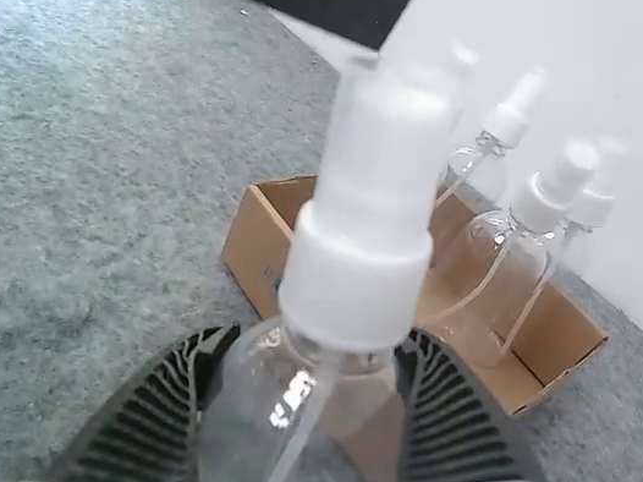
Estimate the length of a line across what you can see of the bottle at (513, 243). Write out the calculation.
Real size ≈ 3.9 cm
Edge pixels: (470, 222), (546, 260)
Size in pixels = √((546 − 470)² + (260 − 222)²) = 85 px
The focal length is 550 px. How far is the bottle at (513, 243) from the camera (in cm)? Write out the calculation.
Distance = focal length × real size / size in pixels = 550 × 3.9 / 85 = 25.2 cm
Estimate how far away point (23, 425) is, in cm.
20.0
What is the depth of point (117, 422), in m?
0.087
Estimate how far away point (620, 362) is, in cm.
39.7
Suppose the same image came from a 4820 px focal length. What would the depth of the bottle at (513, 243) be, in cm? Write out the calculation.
Distance = focal length × real size / size in pixels = 4820 × 3.9 / 85 = 221.2 cm
